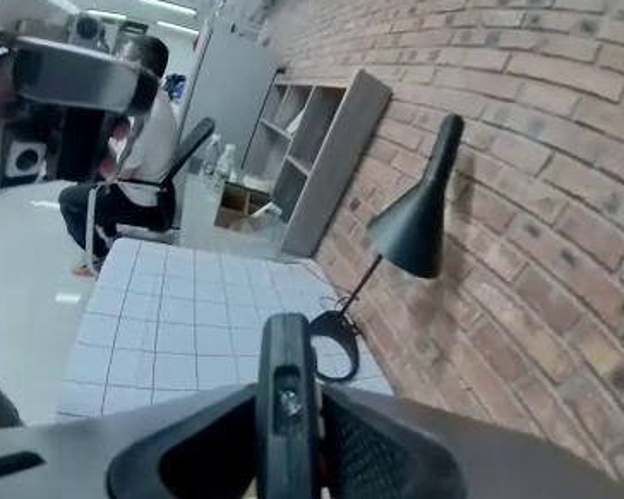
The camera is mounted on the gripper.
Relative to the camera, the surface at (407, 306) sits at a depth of 56.7 centimetres.
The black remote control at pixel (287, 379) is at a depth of 8.2 centimetres.
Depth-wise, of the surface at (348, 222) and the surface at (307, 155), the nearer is the surface at (348, 222).
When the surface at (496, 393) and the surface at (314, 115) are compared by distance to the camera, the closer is the surface at (496, 393).
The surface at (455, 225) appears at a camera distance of 50.0 centimetres.
